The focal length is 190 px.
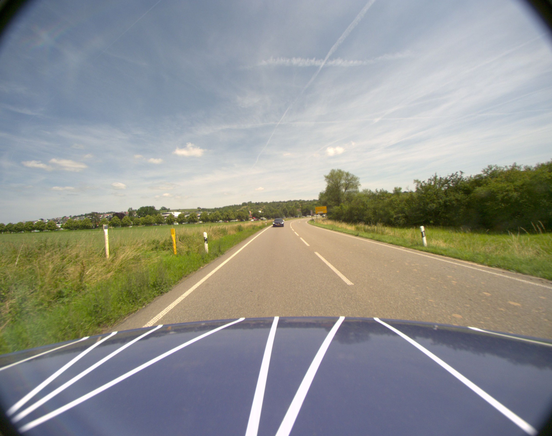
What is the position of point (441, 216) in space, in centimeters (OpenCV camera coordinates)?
(2050, -48, 2418)

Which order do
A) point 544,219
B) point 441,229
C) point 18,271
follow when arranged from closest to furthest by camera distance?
point 18,271
point 544,219
point 441,229

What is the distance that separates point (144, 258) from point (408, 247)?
10836mm

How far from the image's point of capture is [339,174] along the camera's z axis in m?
57.6

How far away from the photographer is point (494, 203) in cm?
1664

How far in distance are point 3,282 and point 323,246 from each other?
10732 mm

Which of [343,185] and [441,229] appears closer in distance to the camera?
[441,229]

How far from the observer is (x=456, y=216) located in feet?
73.5

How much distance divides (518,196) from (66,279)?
88.9 feet

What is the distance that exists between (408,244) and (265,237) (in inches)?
388

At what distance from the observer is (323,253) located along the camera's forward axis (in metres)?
8.67

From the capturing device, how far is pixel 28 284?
4524mm

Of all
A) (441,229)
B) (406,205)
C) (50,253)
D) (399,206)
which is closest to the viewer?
(50,253)

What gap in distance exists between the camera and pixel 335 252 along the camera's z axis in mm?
8874

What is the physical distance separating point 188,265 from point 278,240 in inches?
321

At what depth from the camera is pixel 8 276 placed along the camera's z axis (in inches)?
201

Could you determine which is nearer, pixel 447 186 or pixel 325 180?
pixel 447 186

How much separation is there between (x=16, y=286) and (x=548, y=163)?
98.1 feet

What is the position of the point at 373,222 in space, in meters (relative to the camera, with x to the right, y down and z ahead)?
(17.39, 0.43, 34.89)

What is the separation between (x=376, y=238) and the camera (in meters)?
12.0

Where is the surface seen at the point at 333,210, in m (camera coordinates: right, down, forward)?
(15.23, -2.59, 52.51)

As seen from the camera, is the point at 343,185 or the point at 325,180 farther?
the point at 325,180

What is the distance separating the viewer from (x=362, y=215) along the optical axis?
3900cm
